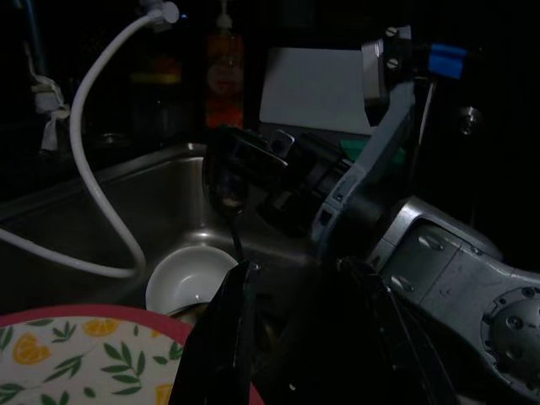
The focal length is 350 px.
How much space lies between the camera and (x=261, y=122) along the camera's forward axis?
819 mm

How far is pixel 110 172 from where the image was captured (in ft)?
1.623

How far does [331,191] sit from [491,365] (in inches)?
4.29

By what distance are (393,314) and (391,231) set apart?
8.6 centimetres

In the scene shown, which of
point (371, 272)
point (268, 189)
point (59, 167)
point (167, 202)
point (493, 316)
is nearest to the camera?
point (371, 272)

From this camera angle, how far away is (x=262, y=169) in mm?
201

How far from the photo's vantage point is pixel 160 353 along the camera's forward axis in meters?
0.172

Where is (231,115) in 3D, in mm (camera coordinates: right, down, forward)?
(-91, -186, 718)

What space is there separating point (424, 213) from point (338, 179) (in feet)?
0.151

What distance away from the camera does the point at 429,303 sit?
0.162 metres

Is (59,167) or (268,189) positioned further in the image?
(59,167)

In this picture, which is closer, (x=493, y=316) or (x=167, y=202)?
(x=493, y=316)

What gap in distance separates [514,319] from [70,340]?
8.63 inches

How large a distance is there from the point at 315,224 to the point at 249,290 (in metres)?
0.090

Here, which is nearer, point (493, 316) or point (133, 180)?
point (493, 316)

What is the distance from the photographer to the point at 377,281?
91 millimetres

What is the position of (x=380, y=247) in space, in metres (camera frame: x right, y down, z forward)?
(0.050, 0.021, 0.162)

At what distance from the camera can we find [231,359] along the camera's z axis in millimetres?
68

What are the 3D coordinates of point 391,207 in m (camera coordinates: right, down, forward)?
(0.057, 0.002, 0.169)

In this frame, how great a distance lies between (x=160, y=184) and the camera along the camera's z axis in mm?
583

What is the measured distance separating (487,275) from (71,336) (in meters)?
0.212

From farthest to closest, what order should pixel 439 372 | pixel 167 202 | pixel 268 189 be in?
1. pixel 167 202
2. pixel 268 189
3. pixel 439 372

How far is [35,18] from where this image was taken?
413 millimetres
